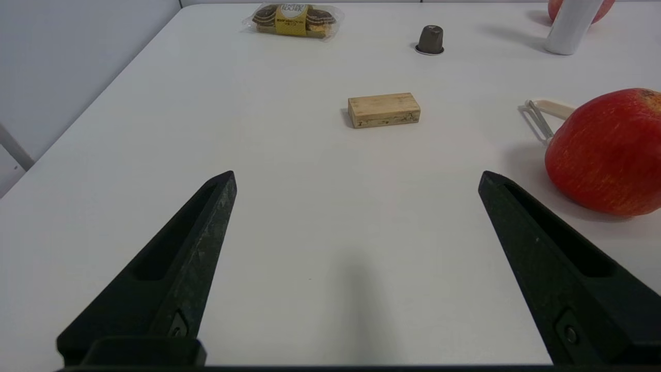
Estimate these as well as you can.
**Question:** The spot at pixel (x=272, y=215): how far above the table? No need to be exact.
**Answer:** 0 mm

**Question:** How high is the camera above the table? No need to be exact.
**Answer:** 173 mm

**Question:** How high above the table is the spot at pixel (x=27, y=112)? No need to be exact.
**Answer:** 32 mm

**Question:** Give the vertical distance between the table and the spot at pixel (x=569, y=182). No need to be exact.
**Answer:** 19 mm

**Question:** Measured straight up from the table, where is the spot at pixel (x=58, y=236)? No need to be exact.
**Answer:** 0 mm

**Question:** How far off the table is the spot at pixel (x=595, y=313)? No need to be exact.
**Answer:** 106 mm

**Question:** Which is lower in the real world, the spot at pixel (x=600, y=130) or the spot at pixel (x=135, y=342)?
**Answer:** the spot at pixel (x=600, y=130)

